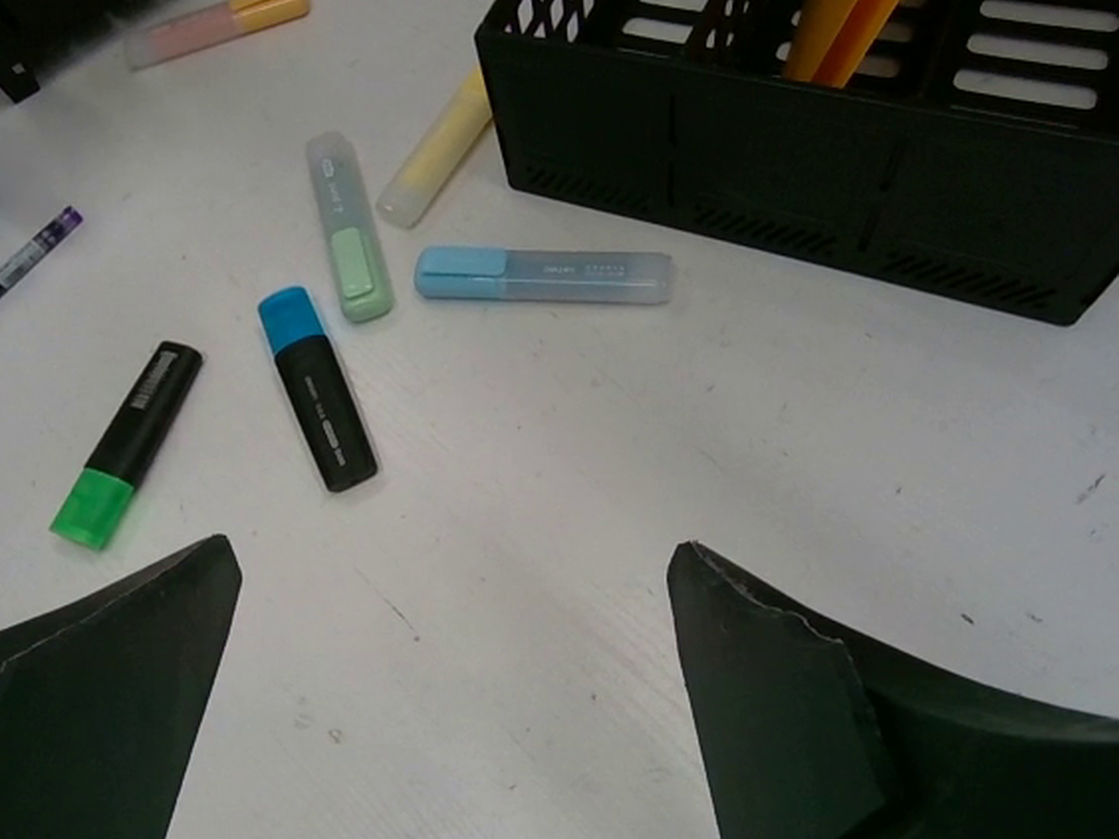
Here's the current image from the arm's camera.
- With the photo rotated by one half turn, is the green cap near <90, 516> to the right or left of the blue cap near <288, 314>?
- Right
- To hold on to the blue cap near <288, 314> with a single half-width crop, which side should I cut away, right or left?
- Right
